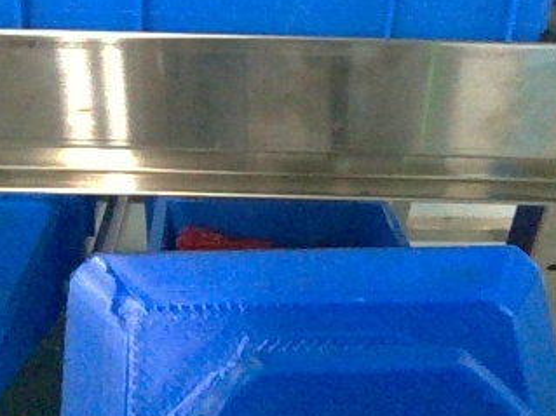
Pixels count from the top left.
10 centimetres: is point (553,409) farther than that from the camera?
No.
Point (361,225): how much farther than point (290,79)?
71.0 centimetres.
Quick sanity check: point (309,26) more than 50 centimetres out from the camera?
No.
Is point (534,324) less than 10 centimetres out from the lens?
Yes.
